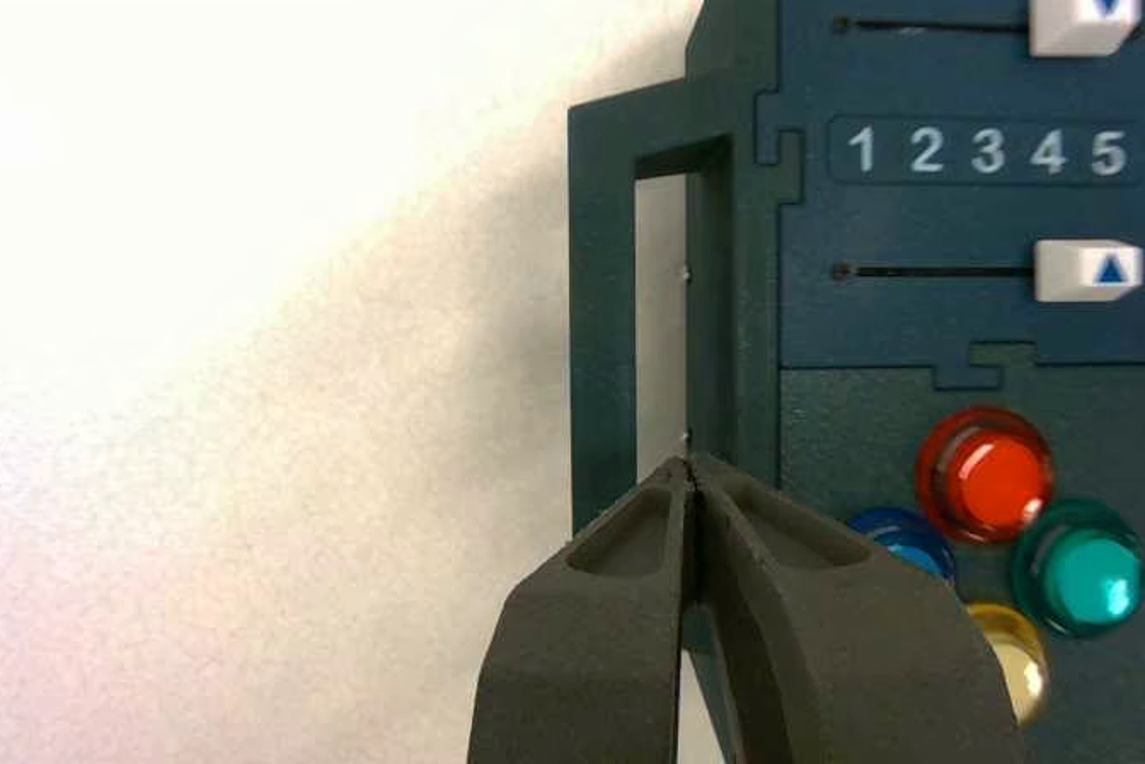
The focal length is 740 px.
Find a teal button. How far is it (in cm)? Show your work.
Position in the image: (1091, 567)
Endpoints: (1043, 577), (1140, 577)
Apparent size = 1140 − 1043 = 97 px
Actual size ≈ 2.2 cm
Depth = focal length × actual size / apparent size = 740 × 2.2 / 97 = 16.8 cm
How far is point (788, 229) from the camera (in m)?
0.17
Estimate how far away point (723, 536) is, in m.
0.11
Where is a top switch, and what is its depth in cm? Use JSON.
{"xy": [1081, 12], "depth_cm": 15.5}
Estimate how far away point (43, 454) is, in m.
0.23
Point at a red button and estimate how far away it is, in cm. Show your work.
Position in the image: (985, 469)
Endpoints: (917, 474), (1052, 474)
Apparent size = 1052 − 917 = 135 px
Actual size ≈ 3.0 cm
Depth = focal length × actual size / apparent size = 740 × 3.0 / 135 = 16.4 cm
